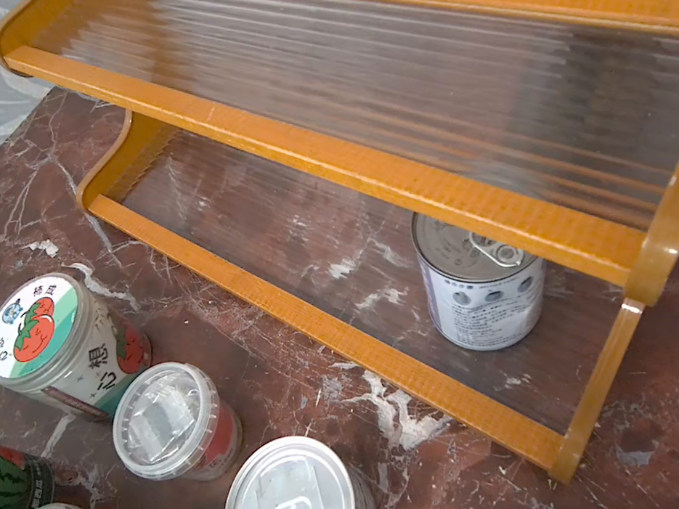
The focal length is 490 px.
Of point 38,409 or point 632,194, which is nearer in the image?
point 632,194

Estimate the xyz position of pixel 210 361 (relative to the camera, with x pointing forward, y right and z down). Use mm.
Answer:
(394, -105, 83)

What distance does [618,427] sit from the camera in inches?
11.31

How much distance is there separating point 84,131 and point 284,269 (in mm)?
370

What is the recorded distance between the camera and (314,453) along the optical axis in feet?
0.886

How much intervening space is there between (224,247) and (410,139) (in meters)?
0.256

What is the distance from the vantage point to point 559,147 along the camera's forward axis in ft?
0.706

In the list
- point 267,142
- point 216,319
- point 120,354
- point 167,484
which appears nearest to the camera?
point 267,142

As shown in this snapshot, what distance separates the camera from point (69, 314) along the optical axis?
0.344 meters

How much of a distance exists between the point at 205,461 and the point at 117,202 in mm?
311

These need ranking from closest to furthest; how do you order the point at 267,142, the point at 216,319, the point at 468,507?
the point at 267,142 < the point at 468,507 < the point at 216,319

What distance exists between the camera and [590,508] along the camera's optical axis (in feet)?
0.886

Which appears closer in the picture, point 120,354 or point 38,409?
point 120,354

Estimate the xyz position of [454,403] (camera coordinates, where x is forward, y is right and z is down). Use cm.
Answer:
(29.7, 7.0, 8.6)

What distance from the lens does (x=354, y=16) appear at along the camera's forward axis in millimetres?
305

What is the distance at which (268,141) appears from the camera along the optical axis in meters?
0.261

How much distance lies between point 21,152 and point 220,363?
44.9 cm

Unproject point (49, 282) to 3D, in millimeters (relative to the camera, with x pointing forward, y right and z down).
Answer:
(366, -218, 20)

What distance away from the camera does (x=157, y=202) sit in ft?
1.676

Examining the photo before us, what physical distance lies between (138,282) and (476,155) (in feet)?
1.155

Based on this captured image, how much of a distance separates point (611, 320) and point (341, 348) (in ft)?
0.589

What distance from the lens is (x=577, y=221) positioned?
0.189 m

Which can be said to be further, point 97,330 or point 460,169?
point 97,330
